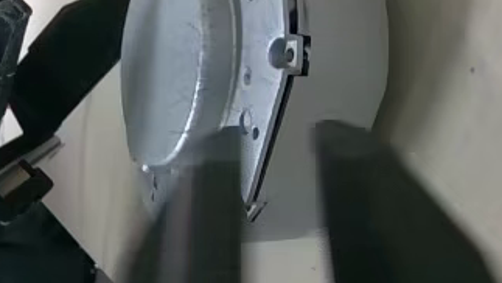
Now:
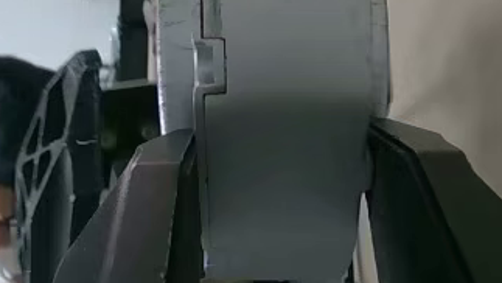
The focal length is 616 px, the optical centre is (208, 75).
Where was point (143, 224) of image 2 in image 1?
on the gripper
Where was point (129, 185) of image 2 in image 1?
on the gripper
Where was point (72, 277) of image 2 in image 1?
on the gripper
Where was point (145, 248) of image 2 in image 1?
on the gripper
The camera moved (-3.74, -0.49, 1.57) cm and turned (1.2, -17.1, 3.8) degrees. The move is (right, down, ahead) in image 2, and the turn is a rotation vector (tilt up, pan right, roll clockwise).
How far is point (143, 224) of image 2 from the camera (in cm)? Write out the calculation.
In image 1: it moves with the camera, so can't triangulate
Depth by eye ~ 6.9 cm
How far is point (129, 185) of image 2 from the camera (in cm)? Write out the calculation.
In image 1: it moves with the camera, so can't triangulate
Depth by eye ~ 7.6 cm
